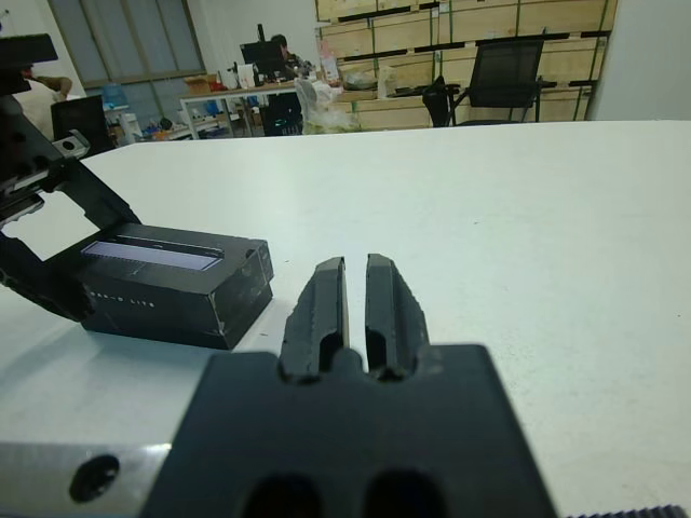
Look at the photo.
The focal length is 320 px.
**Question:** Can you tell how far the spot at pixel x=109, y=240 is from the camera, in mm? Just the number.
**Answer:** 189

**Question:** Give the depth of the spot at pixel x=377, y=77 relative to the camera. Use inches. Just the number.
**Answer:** 105.0

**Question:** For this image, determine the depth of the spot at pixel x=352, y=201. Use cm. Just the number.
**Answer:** 33.2

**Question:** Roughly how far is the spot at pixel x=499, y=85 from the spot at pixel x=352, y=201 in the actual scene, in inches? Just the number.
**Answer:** 87.8

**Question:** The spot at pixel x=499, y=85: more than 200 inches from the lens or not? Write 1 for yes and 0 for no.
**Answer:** 0

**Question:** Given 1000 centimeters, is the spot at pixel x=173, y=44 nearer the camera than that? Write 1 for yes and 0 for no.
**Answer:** 1

